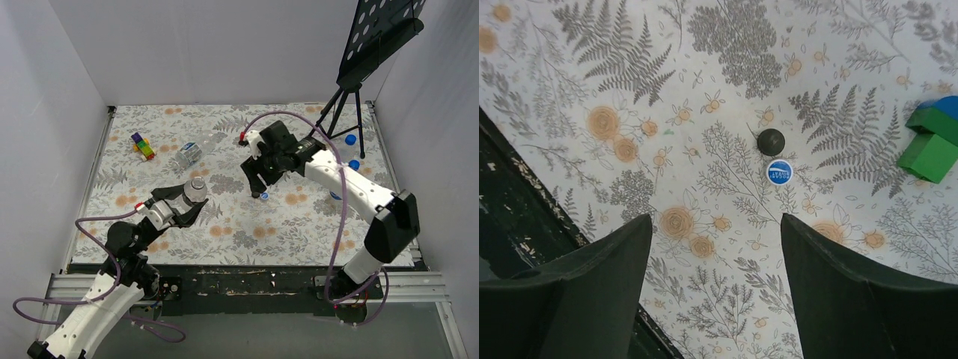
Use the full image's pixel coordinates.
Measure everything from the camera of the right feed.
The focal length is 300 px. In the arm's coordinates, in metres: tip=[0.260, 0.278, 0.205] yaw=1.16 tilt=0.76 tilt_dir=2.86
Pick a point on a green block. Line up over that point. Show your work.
Green block: at (928, 146)
Where the gripper would land: (738, 179)
Error right in the picture ≈ 0.183 m
Error up in the picture ≈ 0.038 m
Picture right, in the arm's axes = (cos(yaw), sin(yaw)) = (cos(1.16), sin(1.16)) = (0.399, 0.917)
Picture up, in the arm's axes = (-sin(yaw), cos(yaw)) = (-0.917, 0.399)
Move = error right × picture right + error up × picture up = 0.183 × (0.399, 0.917) + 0.038 × (-0.917, 0.399) = (0.038, 0.183) m
New position = tip + move = (0.260, 0.278) + (0.038, 0.183) = (0.298, 0.461) m
Length of the move = √(0.038² + 0.183²) = 0.187 m
Already lined up (within 0.02 m)? 0.187 ≥ 0.02, so no
